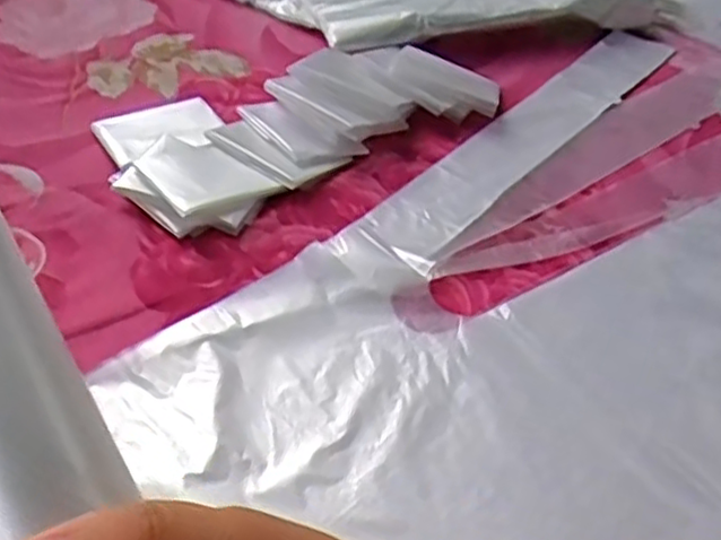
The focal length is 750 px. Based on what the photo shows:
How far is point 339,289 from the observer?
437 mm

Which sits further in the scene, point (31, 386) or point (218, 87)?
point (218, 87)

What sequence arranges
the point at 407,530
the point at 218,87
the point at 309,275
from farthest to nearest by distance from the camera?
1. the point at 218,87
2. the point at 309,275
3. the point at 407,530

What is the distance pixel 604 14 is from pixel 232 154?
0.39 meters

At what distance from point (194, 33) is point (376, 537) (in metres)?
0.46

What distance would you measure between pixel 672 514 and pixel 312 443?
0.571 feet

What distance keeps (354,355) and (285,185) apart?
0.444 ft

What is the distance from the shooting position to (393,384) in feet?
1.30

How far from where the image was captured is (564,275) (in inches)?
18.15

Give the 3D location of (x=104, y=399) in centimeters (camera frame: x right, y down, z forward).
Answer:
(-12.8, 6.5, 37.5)

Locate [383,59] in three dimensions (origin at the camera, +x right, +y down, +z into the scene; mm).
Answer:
(18, -163, 580)

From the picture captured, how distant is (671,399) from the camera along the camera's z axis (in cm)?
40.1

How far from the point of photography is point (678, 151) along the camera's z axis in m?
0.57

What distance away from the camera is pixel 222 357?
15.65 inches

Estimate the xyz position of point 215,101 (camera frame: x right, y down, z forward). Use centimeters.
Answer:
(-11.0, -12.8, 56.9)

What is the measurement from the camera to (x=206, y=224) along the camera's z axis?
461mm

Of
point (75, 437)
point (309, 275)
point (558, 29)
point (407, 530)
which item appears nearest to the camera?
point (75, 437)

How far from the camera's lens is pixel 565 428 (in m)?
0.39

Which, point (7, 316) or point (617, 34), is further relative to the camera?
point (617, 34)

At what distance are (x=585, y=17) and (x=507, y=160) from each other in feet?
0.72

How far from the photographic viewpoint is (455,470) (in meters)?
0.36

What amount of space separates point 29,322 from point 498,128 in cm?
42.3
